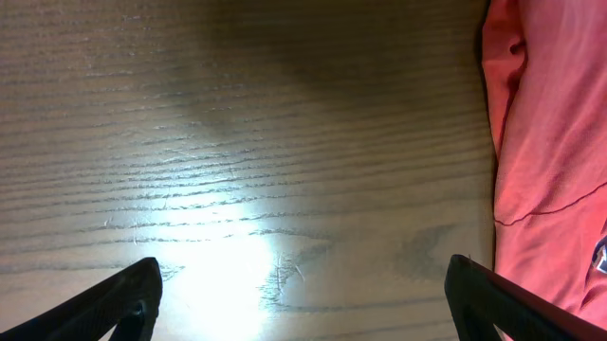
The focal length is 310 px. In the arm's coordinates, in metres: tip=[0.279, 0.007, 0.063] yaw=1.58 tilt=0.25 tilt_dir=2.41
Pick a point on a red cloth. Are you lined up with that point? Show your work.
Red cloth: pixel (544, 34)
Going straight down, the gripper lands at: (277, 199)
Error right in the picture ~ 0.121 m
Error up in the picture ~ 0.083 m
Picture right, in the arm's axes = (cos(yaw), sin(yaw)) = (cos(1.58), sin(1.58)) = (-0.009, 1.000)
Picture up, in the arm's axes = (-sin(yaw), cos(yaw)) = (-1.000, -0.009)
Move = error right * picture right + error up * picture up = 0.121 * (-0.009, 1.000) + 0.083 * (-1.000, -0.009) = (-0.084, 0.120) m
New position = tip + move = (0.279, 0.007) + (-0.084, 0.120) = (0.195, 0.127) m
Length of the move = sqrt((-0.084)**2 + 0.120**2) = 0.146 m
Lined up (within 0.02 m)? 0.146 >= 0.02, so no
